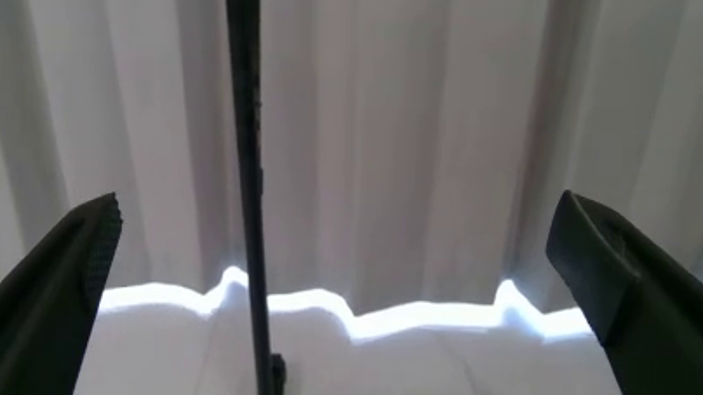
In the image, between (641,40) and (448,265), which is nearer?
(641,40)

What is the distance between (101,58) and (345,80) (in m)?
0.446

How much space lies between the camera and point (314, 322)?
1.205m

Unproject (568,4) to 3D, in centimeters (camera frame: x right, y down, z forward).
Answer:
(35.0, -31.5, 99.1)

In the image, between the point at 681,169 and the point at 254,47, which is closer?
the point at 254,47

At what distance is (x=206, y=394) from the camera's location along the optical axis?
101.5 centimetres

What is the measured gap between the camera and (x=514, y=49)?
100.7 centimetres

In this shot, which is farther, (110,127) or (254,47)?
(110,127)

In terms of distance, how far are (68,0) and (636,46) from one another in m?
0.963

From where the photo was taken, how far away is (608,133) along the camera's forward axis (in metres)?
1.065

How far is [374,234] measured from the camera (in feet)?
3.723

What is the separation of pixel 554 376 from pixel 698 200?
0.418 metres

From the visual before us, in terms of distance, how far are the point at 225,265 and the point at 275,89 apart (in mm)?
410

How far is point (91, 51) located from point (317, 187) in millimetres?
491

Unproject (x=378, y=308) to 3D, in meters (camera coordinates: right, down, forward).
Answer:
(0.052, 0.236, 1.197)

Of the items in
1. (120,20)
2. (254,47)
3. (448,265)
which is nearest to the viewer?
(254,47)

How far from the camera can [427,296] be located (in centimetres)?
121.3

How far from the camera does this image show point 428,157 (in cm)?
108.6

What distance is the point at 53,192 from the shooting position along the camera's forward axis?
112.7 cm

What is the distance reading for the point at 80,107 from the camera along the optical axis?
3.408 feet

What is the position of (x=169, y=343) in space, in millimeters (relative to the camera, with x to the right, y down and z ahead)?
(-374, 301, 1119)

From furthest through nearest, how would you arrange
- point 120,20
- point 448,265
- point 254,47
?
1. point 448,265
2. point 120,20
3. point 254,47

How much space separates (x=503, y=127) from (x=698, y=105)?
12.61 inches
